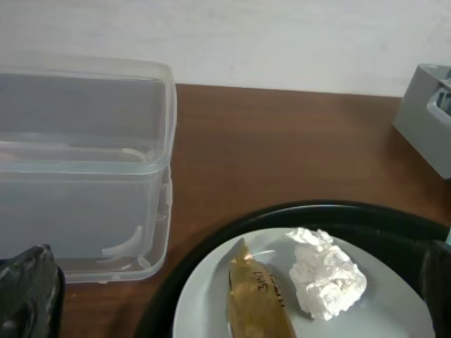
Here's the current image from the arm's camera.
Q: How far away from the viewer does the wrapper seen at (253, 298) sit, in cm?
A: 25.5cm
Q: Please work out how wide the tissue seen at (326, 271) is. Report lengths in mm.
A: 62mm
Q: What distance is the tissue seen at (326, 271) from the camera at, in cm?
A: 26.9cm
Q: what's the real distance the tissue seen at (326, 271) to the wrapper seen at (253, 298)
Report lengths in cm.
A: 5.6cm
